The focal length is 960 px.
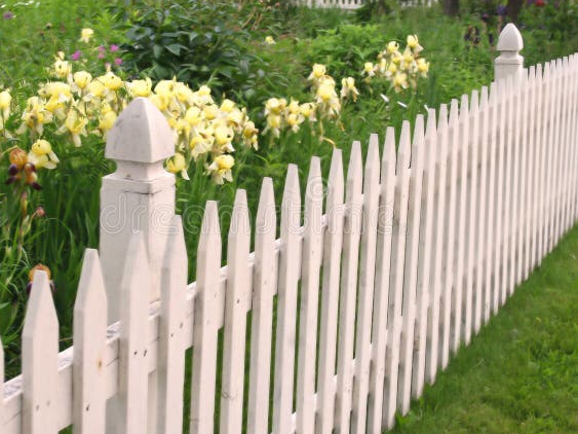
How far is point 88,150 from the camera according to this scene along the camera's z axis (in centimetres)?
364

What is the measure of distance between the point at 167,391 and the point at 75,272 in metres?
1.19

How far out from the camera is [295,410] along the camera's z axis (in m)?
2.97

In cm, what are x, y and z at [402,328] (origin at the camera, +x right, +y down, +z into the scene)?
(42, 41, 357)

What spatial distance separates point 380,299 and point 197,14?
2.90 metres

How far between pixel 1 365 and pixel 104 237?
66 cm

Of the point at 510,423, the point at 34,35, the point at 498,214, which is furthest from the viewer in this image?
the point at 34,35

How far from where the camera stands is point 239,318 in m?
2.32

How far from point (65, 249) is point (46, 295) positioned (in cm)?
186

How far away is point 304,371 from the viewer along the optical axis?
2779 mm

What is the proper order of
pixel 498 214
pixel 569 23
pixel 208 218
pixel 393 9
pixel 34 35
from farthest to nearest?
pixel 393 9 > pixel 569 23 > pixel 34 35 > pixel 498 214 > pixel 208 218

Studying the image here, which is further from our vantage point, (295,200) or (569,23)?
(569,23)

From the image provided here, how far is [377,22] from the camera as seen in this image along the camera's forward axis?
46.8 ft

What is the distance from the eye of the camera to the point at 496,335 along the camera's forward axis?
4.37 m

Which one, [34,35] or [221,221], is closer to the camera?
[221,221]

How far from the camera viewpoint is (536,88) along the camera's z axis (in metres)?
4.88

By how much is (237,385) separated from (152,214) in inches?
19.5

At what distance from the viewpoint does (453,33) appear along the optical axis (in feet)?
36.7

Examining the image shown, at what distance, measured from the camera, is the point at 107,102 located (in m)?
3.60

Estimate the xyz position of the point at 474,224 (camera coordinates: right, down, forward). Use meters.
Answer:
(0.81, 0.03, 4.20)

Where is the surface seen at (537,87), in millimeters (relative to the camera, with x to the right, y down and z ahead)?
(1260, -654, 4900)

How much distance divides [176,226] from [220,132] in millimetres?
1628

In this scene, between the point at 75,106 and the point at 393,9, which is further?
the point at 393,9
